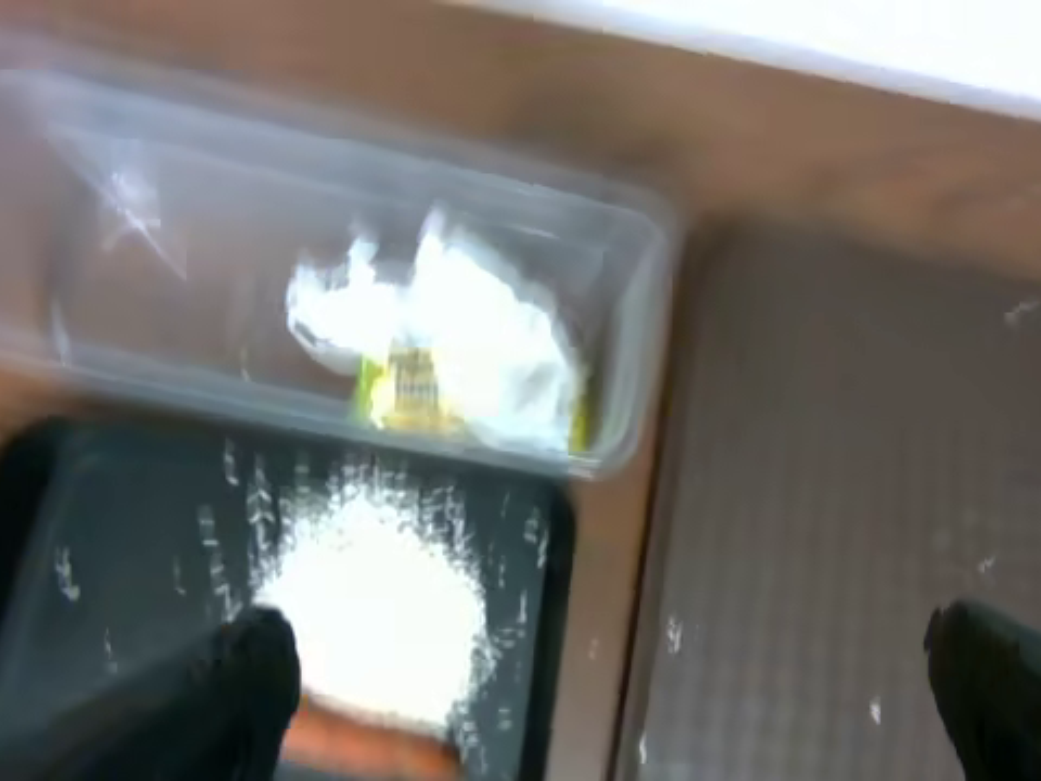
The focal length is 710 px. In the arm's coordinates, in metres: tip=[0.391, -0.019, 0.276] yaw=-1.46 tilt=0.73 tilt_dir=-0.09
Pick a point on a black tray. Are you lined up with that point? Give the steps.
Black tray: pixel (40, 567)
Where the gripper would land, going straight down: (507, 590)
Gap right in the image ≈ -0.227 m
Gap up in the image ≈ 0.008 m
Image right, in the arm's axes = (cos(yaw), sin(yaw)) = (cos(-1.46), sin(-1.46)) = (0.111, -0.994)
Image up, in the arm's axes = (-sin(yaw), cos(yaw)) = (0.994, 0.111)
Move = gap right × image right + gap up × image up = -0.227 × (0.111, -0.994) + 0.008 × (0.994, 0.111) = (-0.017, 0.227) m
Target = tip + move = (0.391, -0.019) + (-0.017, 0.227) = (0.374, 0.208) m
Distance to move = √((-0.017)² + 0.227²) = 0.228 m
Lined up (within 0.02 m)? 0.228 ≥ 0.02, so no
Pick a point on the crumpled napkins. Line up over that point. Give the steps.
Crumpled napkins: pixel (478, 326)
Where the gripper would land, going straight down: (507, 590)
Gap right in the image ≈ -0.022 m
Gap up in the image ≈ 0.133 m
Image right, in the arm's axes = (cos(yaw), sin(yaw)) = (cos(-1.46), sin(-1.46)) = (0.111, -0.994)
Image up, in the arm's axes = (-sin(yaw), cos(yaw)) = (0.994, 0.111)
Move = gap right × image right + gap up × image up = -0.022 × (0.111, -0.994) + 0.133 × (0.994, 0.111) = (0.130, 0.037) m
Target = tip + move = (0.391, -0.019) + (0.130, 0.037) = (0.521, 0.018) m
Distance to move = √(0.130² + 0.037²) = 0.135 m
Already lined up (within 0.02 m)? 0.135 ≥ 0.02, so no
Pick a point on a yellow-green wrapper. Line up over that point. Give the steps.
Yellow-green wrapper: pixel (404, 391)
Where the gripper would land, going straight down: (507, 590)
Gap right in the image ≈ -0.058 m
Gap up in the image ≈ 0.099 m
Image right, in the arm's axes = (cos(yaw), sin(yaw)) = (cos(-1.46), sin(-1.46)) = (0.111, -0.994)
Image up, in the arm's axes = (-sin(yaw), cos(yaw)) = (0.994, 0.111)
Move = gap right × image right + gap up × image up = -0.058 × (0.111, -0.994) + 0.099 × (0.994, 0.111) = (0.092, 0.069) m
Target = tip + move = (0.391, -0.019) + (0.092, 0.069) = (0.483, 0.050) m
Distance to move = √(0.092² + 0.069²) = 0.115 m
Already lined up (within 0.02 m)? 0.115 ≥ 0.02, so no
